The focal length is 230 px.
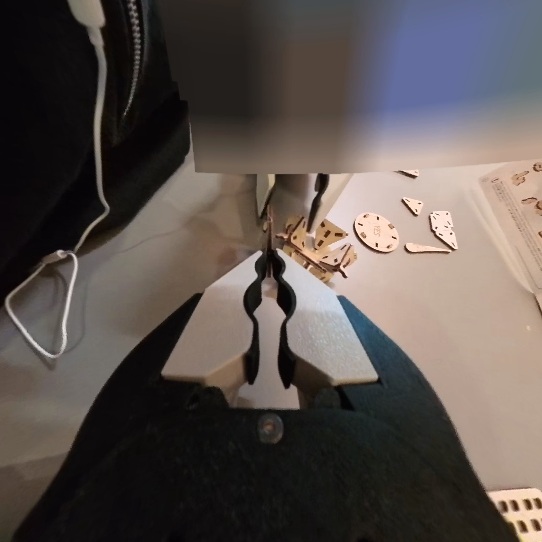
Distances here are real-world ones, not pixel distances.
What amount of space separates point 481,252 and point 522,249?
48 mm

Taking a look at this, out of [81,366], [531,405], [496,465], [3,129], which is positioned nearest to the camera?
[3,129]

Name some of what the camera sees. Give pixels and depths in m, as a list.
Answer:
- thin round wooden disc [270, 231]: 0.145 m

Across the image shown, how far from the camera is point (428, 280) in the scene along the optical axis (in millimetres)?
236

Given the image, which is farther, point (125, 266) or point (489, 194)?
point (489, 194)

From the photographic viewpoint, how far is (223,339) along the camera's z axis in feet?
0.245

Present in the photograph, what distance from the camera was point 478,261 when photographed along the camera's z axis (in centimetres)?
26.7

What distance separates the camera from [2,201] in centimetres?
10.1

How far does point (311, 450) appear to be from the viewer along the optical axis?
0.153ft

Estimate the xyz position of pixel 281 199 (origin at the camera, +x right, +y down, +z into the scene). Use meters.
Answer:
(0.011, -0.077, 0.244)

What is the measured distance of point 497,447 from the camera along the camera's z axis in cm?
16.9

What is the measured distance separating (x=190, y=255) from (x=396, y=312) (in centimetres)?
19.0

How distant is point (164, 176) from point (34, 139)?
0.125m

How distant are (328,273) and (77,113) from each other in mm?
173

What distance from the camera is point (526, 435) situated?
178 millimetres

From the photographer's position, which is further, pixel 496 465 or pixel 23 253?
pixel 496 465

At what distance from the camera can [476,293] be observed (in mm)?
242

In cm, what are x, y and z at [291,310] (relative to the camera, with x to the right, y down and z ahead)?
(0.8, 1.6, 9.2)
